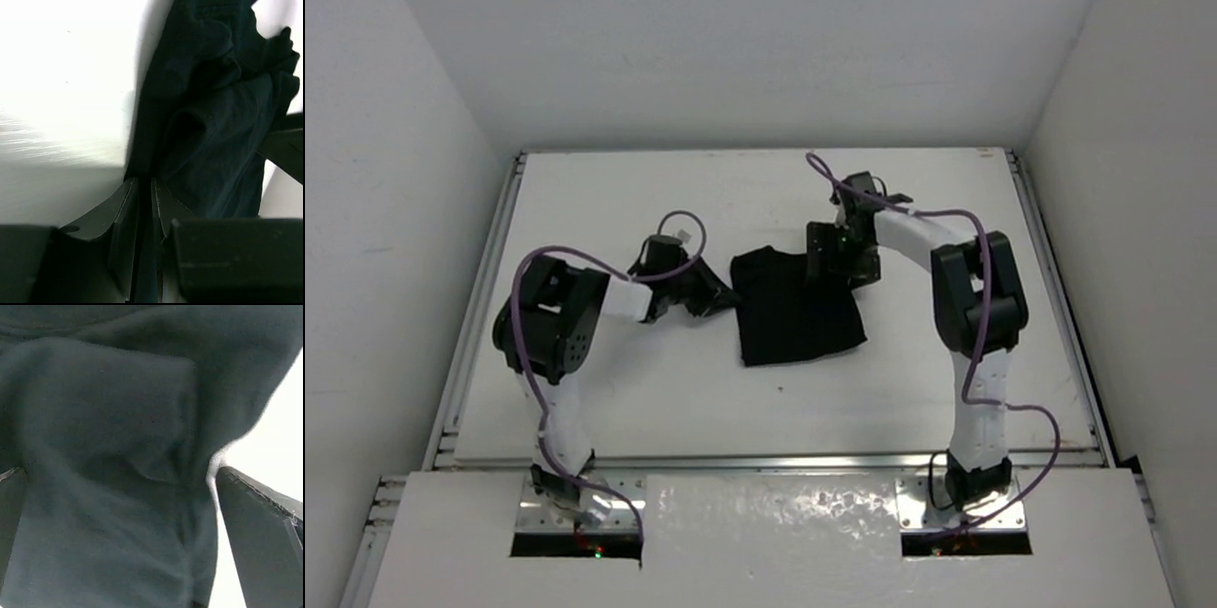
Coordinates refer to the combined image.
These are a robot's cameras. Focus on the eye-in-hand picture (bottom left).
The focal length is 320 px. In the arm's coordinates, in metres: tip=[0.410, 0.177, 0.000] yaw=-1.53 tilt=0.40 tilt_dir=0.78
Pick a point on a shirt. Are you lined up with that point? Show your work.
Shirt: pixel (104, 390)
Where the gripper would land: (117, 474)
Offset right in the image ≈ -0.006 m
Offset up in the image ≈ 0.038 m
Image right, in the arm's axes = (cos(yaw), sin(yaw)) = (cos(-1.53), sin(-1.53)) = (0.041, -0.999)
Image up, in the arm's axes = (-sin(yaw), cos(yaw)) = (0.999, 0.041)
Move = offset right * image right + offset up * image up = -0.006 * (0.041, -0.999) + 0.038 * (0.999, 0.041) = (0.038, 0.008) m
New position = tip + move = (0.410, 0.177) + (0.038, 0.008) = (0.448, 0.185) m
Length of the move = sqrt(0.038^2 + 0.008^2) = 0.039 m
Lined up (within 0.02 m)? 0.039 >= 0.02, so no
